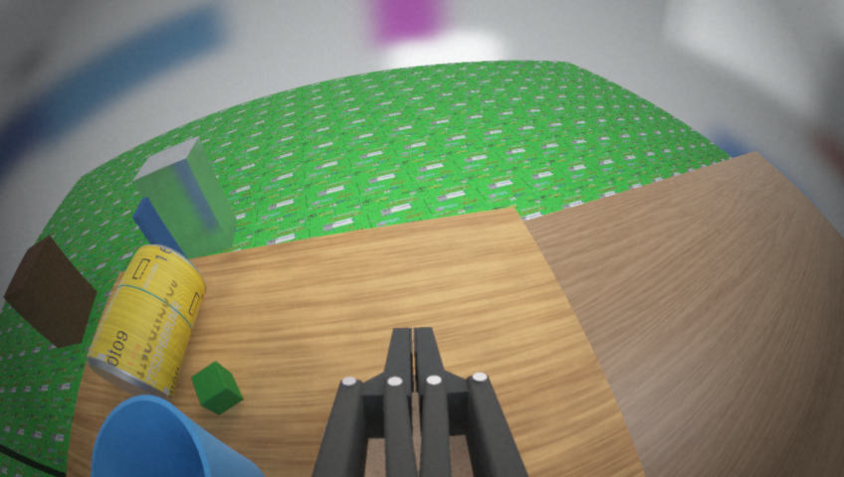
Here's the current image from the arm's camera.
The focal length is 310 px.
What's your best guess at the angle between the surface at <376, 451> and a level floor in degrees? 0
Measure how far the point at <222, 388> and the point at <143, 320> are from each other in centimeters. 7.2
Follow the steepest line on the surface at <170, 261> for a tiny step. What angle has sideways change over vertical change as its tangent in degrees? 44
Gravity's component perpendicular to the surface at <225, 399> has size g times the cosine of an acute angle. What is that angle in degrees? 90
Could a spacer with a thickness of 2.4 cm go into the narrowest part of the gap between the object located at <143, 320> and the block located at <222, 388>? no
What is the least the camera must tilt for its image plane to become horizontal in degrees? 45
